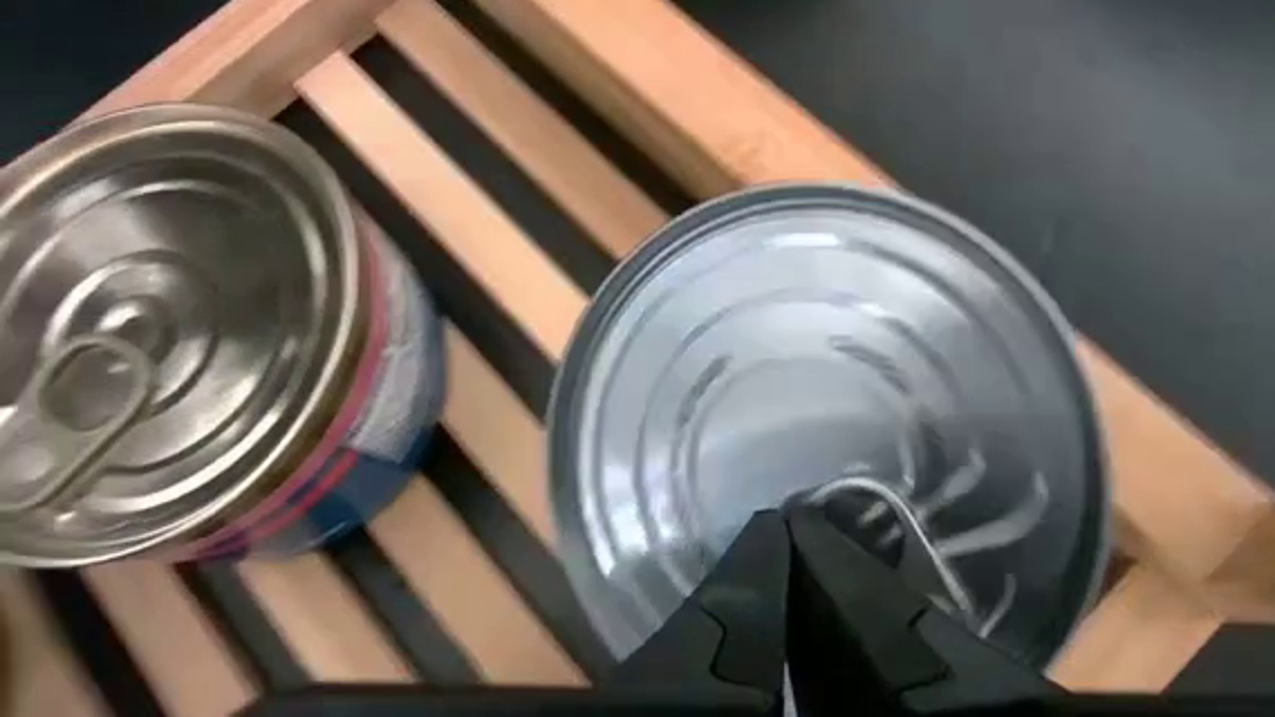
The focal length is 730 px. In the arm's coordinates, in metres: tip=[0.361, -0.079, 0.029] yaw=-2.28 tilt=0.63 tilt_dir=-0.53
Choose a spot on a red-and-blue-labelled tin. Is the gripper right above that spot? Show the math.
Red-and-blue-labelled tin: at (166, 337)
Spot straight below the gripper: (799, 554)
Offset right in the image: about -0.110 m
Offset up in the image: about 0.036 m
Image right, in the arm's axes = (cos(yaw), sin(yaw)) = (cos(-2.28), sin(-2.28)) = (-0.651, -0.759)
Image up, in the arm's axes = (-sin(yaw), cos(yaw)) = (0.759, -0.651)
Move = offset right * image right + offset up * image up = -0.110 * (-0.651, -0.759) + 0.036 * (0.759, -0.651) = (0.099, 0.060) m
Target = tip + move = (0.361, -0.079) + (0.099, 0.060) = (0.460, -0.019) m
Length of the move = sqrt(0.099^2 + 0.060^2) = 0.116 m
Lined up (within 0.02 m)? 0.116 >= 0.02, so no
